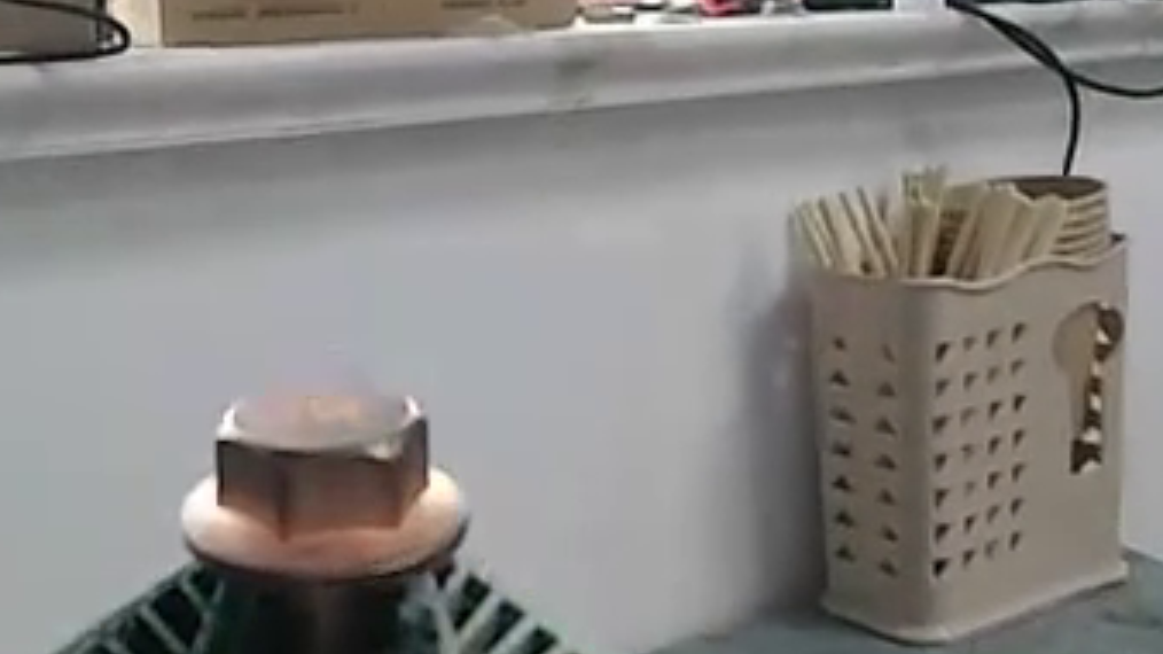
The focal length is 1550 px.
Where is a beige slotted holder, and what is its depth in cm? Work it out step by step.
Position in the image: (968, 394)
Opposite edges: (967, 287), (982, 627)
Apparent size = sqrt((982 - 967)**2 + (627 - 287)**2) = 340 px
Physical size ~ 16.0 cm
Depth = focal length * physical size / apparent size = 1550 * 16.0 / 340 = 72.9 cm
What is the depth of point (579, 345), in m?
0.653
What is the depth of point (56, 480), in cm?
53.0
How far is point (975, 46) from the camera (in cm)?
75.1
